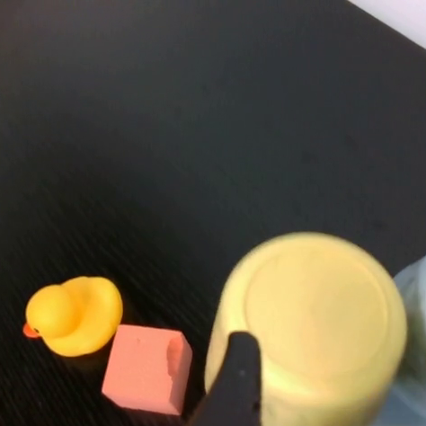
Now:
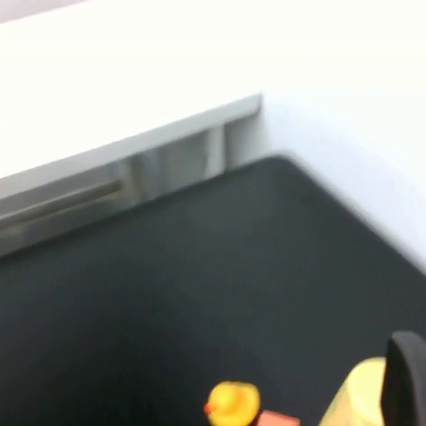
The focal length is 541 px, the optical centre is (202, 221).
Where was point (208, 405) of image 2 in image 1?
[27, 327]
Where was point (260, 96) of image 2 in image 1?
out of view
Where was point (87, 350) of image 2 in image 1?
out of view
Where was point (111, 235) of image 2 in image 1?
out of view
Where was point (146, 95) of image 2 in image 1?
out of view
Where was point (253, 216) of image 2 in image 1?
out of view
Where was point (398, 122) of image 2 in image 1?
out of view
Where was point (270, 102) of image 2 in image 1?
out of view
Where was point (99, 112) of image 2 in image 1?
out of view
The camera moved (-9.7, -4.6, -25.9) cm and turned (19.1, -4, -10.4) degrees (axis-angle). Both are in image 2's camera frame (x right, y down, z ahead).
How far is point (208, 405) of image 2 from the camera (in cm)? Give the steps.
Match in image 1: (27, 327)
Lens distortion: small
With the camera's turn undone = (27, 327) rotated by (-19.1, 4, 10.4) degrees = (14, 494)
Disparity in x = 14 - 208 = -194 px
Pixels from centre = 14 - 202 = -188 px
Depth = (focal length * move right - pixels from centre * move ahead) / disparity = (541 * (-9.7) - (-188) * (-25.9)) / (-194) = (-5247.7 - 4869.2) / (-194) = -10116.9 / (-194) = 52.1 cm
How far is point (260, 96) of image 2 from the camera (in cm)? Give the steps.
Match in image 1: out of view, so can't triangulate
Estimated depth ~ 82.6 cm
